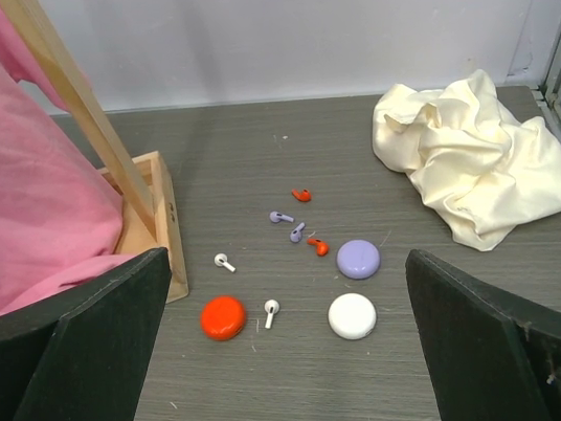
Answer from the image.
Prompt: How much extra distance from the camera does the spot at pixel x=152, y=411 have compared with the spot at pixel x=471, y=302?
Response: 0.320 m.

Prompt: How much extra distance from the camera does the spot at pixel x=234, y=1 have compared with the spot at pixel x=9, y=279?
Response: 0.207 m.

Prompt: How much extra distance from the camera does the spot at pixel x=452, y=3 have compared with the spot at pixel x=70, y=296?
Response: 0.515 m.

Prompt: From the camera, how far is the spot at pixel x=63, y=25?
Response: 0.729 m.

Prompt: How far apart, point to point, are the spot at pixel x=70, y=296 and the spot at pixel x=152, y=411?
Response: 0.371 m.

